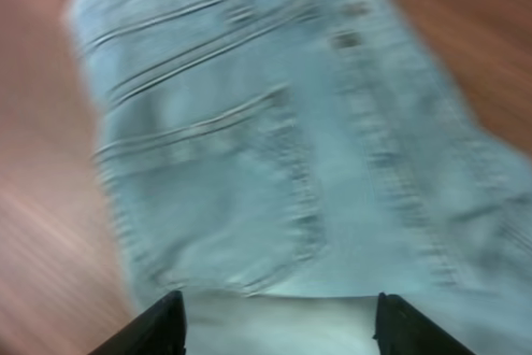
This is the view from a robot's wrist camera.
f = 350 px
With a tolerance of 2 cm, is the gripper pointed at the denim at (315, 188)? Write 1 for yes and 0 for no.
0
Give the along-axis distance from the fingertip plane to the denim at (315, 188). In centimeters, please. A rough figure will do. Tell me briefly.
About 15 cm.
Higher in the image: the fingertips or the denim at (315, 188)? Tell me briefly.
The denim at (315, 188) is higher in the image.
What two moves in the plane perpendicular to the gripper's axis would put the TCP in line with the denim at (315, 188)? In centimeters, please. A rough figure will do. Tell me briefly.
Shift 2 cm to the right and 4 cm down.
